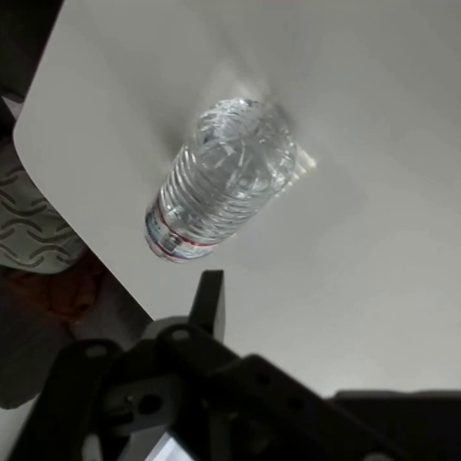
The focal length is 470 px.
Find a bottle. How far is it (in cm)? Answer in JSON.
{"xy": [232, 167], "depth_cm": 27.2}
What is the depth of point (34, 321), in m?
1.459
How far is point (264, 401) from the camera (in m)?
0.084
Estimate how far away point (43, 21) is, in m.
1.061
